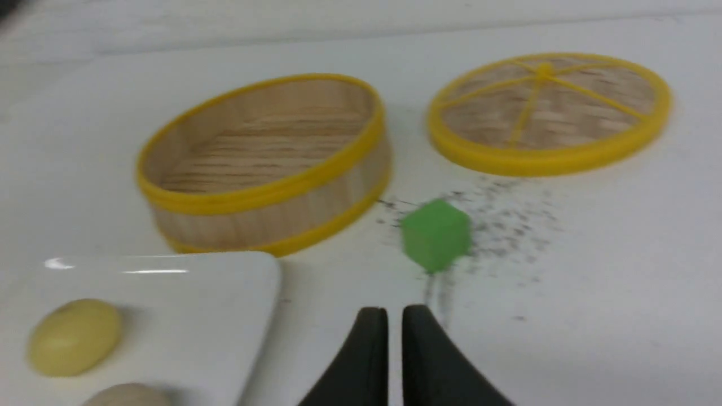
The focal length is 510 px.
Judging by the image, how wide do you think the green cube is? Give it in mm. 52 mm
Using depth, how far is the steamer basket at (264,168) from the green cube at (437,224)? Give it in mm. Straight line: 198 mm.
